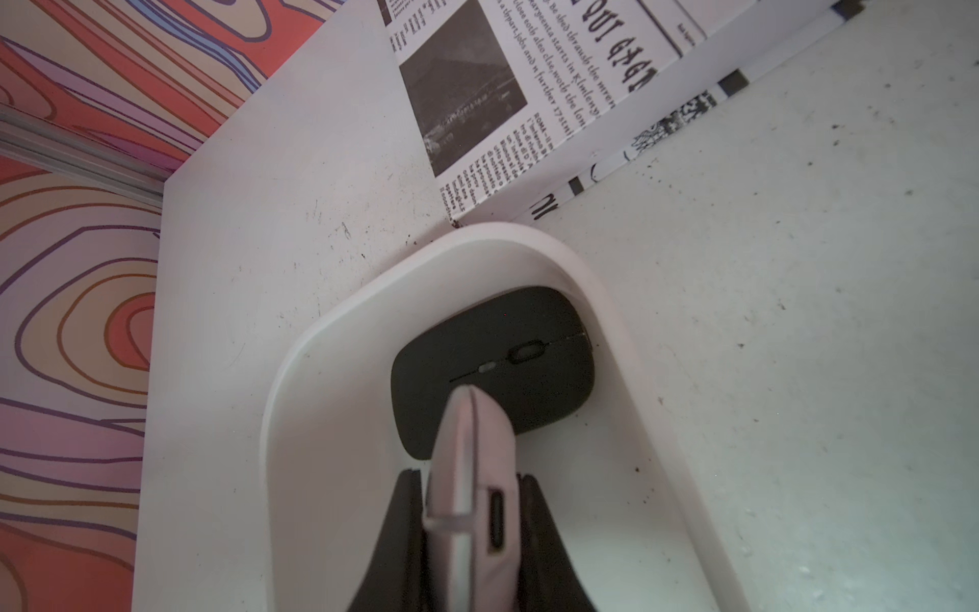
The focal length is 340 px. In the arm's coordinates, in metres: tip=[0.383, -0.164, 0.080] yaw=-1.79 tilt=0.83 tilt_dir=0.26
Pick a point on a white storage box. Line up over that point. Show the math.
White storage box: at (334, 457)
Going straight down, the gripper lands at: (491, 494)
Error right in the image ≈ -0.106 m
Error up in the image ≈ -0.004 m
Image right, in the arm's axes = (cos(yaw), sin(yaw)) = (cos(-1.79), sin(-1.79)) = (-0.217, -0.976)
Image up, in the arm's axes = (-sin(yaw), cos(yaw)) = (0.976, -0.217)
Move = error right · image right + error up · image up = -0.106 · (-0.217, -0.976) + (-0.004) · (0.976, -0.217) = (0.019, 0.104) m
Target = tip + move = (0.383, -0.164) + (0.019, 0.104) = (0.402, -0.060) m
Length of the move = √(0.019² + 0.104²) = 0.106 m
Already lined up (within 0.02 m)? 0.106 ≥ 0.02, so no
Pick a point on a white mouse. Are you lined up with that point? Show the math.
White mouse: at (470, 519)
Going straight down, the gripper lands at: (491, 494)
Error right in the image ≈ 0.011 m, ignoring height (the point only appears left of the landing spot because of the viewpoint)
Error up in the image ≈ 0.004 m
Image right, in the arm's axes = (cos(yaw), sin(yaw)) = (cos(-1.79), sin(-1.79)) = (-0.217, -0.976)
Image up, in the arm's axes = (-sin(yaw), cos(yaw)) = (0.976, -0.217)
Move = error right · image right + error up · image up = 0.011 · (-0.217, -0.976) + 0.004 · (0.976, -0.217) = (0.002, -0.012) m
Target = tip + move = (0.383, -0.164) + (0.002, -0.012) = (0.385, -0.176) m
Length of the move = √(0.002² + (-0.012)²) = 0.012 m
Lined up (within 0.02 m)? 0.012 < 0.02, so yes
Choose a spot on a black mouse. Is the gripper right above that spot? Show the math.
Black mouse: at (514, 347)
Going straight down, the gripper lands at: (491, 494)
Error right in the image ≈ -0.011 m, ignoring height (the point only appears right of the landing spot because of the viewpoint)
Error up in the image ≈ 0.044 m
Image right, in the arm's axes = (cos(yaw), sin(yaw)) = (cos(-1.79), sin(-1.79)) = (-0.217, -0.976)
Image up, in the arm's axes = (-sin(yaw), cos(yaw)) = (0.976, -0.217)
Move = error right · image right + error up · image up = -0.011 · (-0.217, -0.976) + 0.044 · (0.976, -0.217) = (0.045, 0.001) m
Target = tip + move = (0.383, -0.164) + (0.045, 0.001) = (0.428, -0.163) m
Length of the move = √(0.045² + 0.001²) = 0.045 m
Lined up (within 0.02 m)? 0.045 ≥ 0.02, so no
